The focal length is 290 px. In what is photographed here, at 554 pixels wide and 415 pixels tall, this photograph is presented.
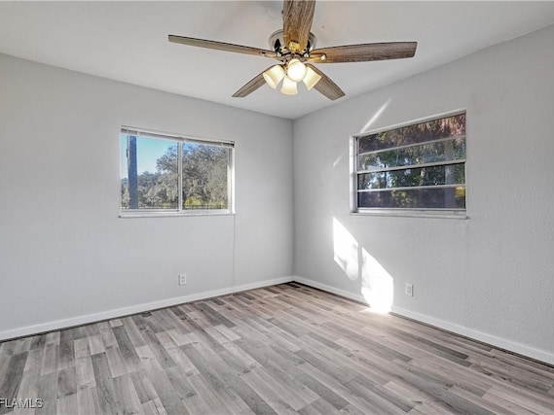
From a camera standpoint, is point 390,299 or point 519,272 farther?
point 390,299

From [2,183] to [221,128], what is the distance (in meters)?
2.20

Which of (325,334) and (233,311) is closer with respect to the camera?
(325,334)

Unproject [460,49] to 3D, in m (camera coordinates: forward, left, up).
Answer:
(2.41, -1.53, 1.33)

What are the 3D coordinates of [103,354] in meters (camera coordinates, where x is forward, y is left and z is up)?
(2.38, 1.36, -1.16)

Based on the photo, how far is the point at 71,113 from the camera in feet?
9.56

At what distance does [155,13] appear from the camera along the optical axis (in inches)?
80.4

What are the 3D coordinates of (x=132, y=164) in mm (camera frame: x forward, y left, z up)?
(3320, 1586, 474)

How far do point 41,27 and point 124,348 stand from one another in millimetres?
2542

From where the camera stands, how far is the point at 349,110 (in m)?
3.62

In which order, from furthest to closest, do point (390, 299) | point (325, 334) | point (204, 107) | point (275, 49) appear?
1. point (204, 107)
2. point (390, 299)
3. point (325, 334)
4. point (275, 49)

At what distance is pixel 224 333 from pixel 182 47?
2508 millimetres

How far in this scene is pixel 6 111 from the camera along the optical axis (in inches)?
104

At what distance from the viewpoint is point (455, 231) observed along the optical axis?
2619 mm

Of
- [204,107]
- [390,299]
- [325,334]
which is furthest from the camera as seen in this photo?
[204,107]

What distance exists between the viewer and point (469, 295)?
2.52 m

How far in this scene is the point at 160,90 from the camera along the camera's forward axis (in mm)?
3384

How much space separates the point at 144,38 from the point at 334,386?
2.89m

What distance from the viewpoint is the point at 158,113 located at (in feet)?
11.1

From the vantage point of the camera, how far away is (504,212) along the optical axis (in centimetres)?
231

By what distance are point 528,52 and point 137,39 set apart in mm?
3010

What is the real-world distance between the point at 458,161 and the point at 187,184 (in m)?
2.96

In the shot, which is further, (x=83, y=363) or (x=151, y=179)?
(x=151, y=179)
